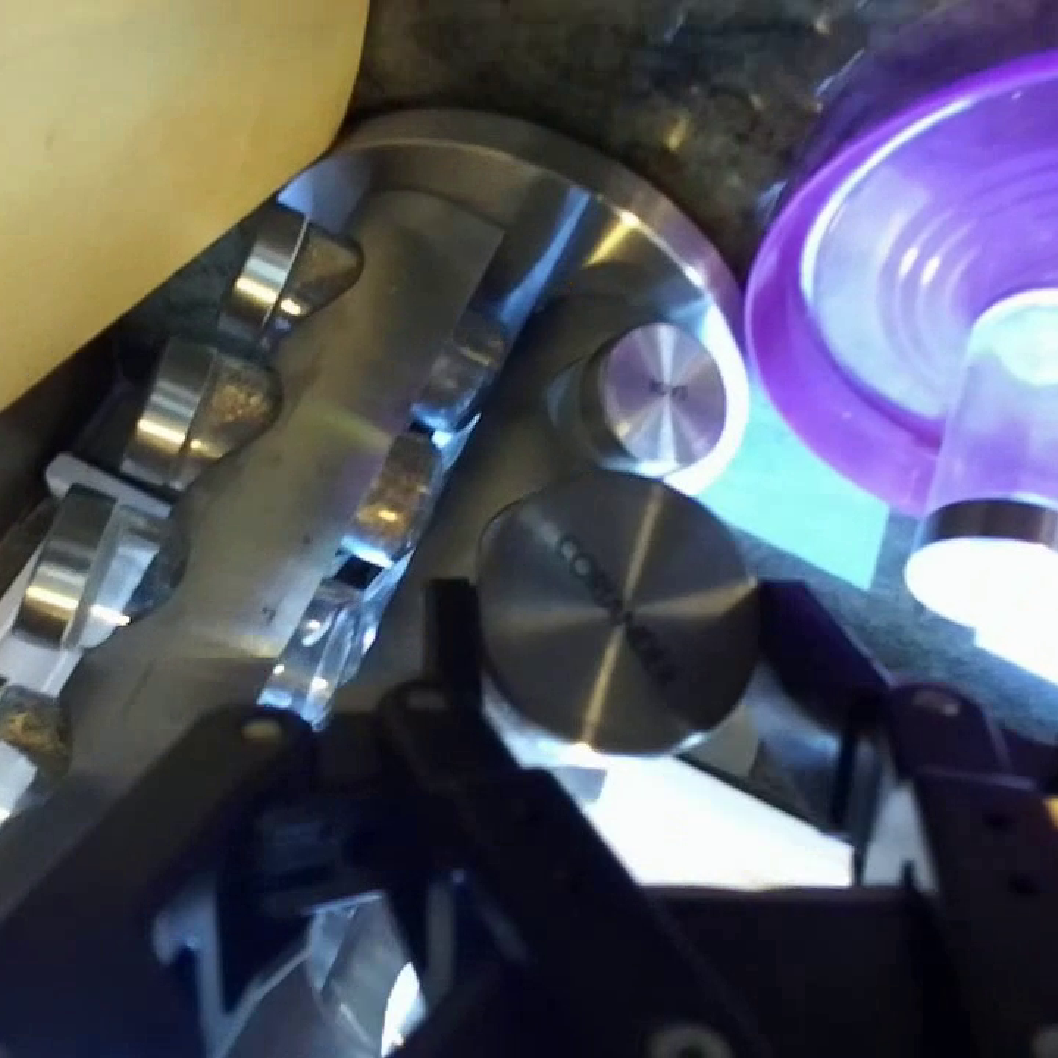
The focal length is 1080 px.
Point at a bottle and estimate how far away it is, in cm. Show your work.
Position in the image: (620, 613)
Edge pixels: (617, 473), (617, 756)
Size in the image = 756 - 473 = 283 px
True size ≈ 4.2 cm
Depth = focal length × true size / size in the image = 1080 × 4.2 / 283 = 16.0 cm
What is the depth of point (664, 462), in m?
0.315
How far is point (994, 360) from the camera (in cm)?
30.9
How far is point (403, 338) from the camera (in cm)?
32.8
